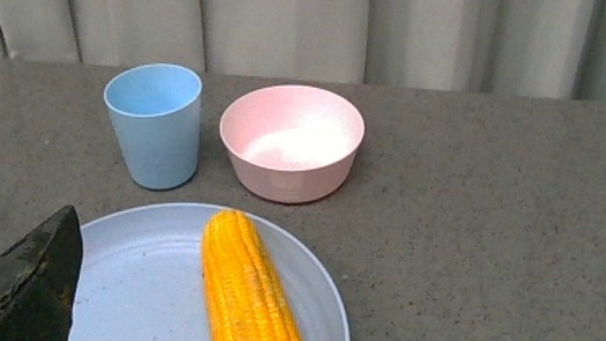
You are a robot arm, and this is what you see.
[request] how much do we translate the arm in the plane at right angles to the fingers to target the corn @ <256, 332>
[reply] 2.2 cm to the left, 23.1 cm down
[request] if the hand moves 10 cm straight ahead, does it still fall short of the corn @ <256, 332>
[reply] Yes
